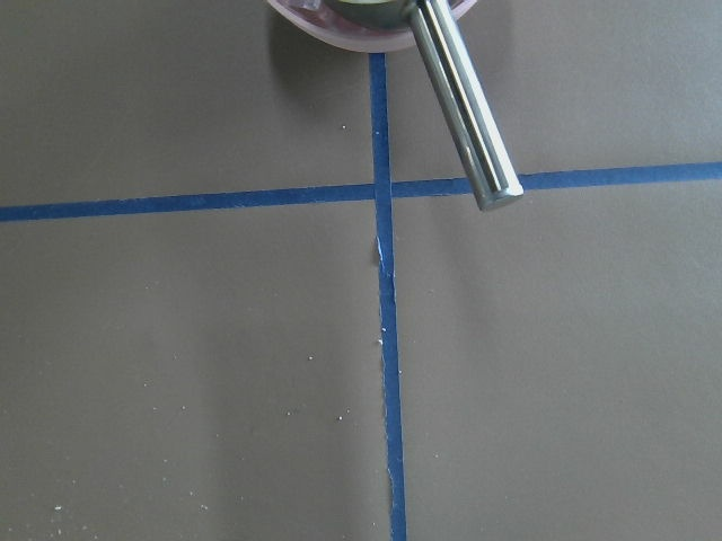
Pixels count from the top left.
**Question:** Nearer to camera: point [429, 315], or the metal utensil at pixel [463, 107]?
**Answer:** the metal utensil at pixel [463, 107]

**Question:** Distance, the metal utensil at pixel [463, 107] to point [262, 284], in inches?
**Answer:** 7.0in

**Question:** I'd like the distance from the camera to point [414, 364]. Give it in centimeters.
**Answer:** 33.1cm

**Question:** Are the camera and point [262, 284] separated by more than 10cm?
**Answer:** yes

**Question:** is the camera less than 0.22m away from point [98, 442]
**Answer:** no

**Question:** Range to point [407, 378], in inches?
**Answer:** 13.1in

